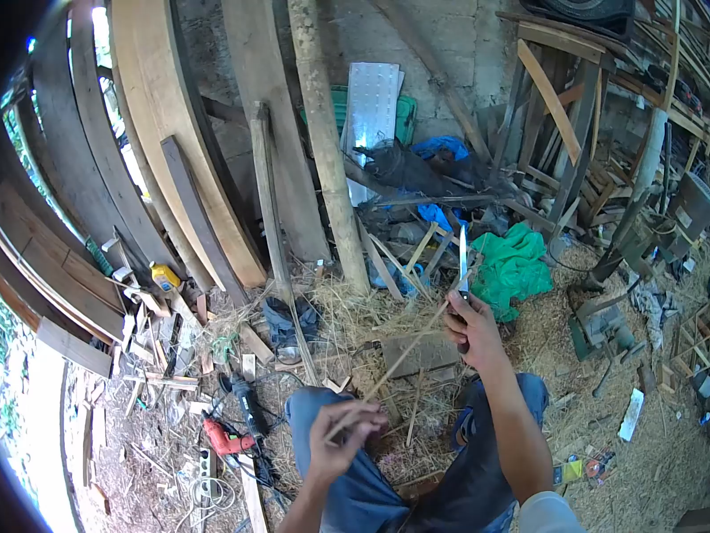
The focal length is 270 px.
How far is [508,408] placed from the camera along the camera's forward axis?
299 mm

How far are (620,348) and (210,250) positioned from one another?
1.46 metres

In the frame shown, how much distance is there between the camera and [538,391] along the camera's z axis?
360 mm

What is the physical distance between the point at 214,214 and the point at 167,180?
23.3 cm

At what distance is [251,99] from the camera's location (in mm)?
748

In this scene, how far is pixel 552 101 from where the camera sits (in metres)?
0.62

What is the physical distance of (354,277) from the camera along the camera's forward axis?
0.96 m

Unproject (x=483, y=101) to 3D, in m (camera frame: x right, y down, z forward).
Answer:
(0.625, -0.851, 1.096)

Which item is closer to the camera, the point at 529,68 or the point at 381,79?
the point at 529,68

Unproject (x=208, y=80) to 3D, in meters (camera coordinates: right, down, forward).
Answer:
(-0.715, -0.864, 0.928)

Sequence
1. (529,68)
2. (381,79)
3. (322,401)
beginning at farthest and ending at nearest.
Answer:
1. (381,79)
2. (529,68)
3. (322,401)

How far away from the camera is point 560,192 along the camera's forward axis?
78.6cm

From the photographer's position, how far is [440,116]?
3.901 ft

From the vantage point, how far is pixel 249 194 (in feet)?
4.46

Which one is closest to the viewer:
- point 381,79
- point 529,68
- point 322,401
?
point 322,401

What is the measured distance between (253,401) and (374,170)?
3.251 feet

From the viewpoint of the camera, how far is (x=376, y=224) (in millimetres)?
1204

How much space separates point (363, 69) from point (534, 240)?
100.2 cm

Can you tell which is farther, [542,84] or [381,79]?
[381,79]

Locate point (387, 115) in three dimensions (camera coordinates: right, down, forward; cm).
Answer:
(12.6, -66.2, 106.6)

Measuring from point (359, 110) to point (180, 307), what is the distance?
48.46 inches

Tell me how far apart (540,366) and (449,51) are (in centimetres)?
138.7

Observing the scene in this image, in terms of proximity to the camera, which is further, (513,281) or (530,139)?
(530,139)
